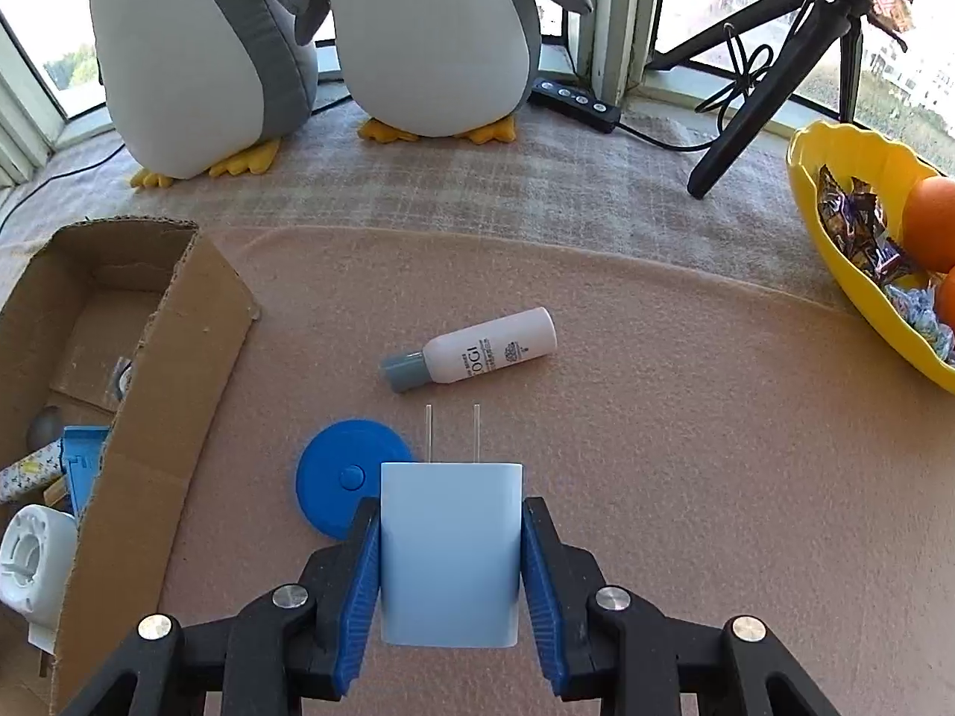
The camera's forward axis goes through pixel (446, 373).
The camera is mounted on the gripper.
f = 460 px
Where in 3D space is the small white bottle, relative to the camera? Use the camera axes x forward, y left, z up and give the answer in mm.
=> 185, -17, 18
